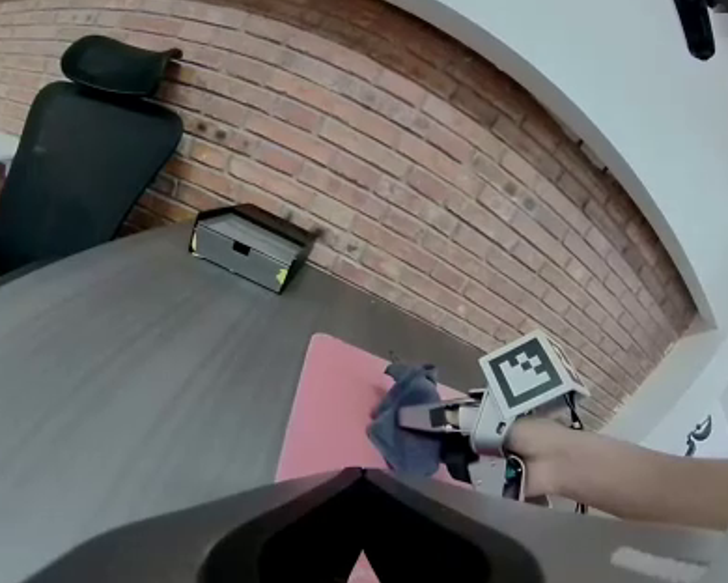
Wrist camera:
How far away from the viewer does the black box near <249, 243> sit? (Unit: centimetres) It's roughly 49.1 centimetres from the lens.
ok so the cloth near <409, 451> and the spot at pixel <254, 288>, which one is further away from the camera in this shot The spot at pixel <254, 288>, by depth.
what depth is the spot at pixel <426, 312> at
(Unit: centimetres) The camera is 80.3 centimetres from the spot at pixel <426, 312>.
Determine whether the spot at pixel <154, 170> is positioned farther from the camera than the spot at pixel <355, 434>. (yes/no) Yes.
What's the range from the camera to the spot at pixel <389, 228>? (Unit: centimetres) Approximately 72.6 centimetres.
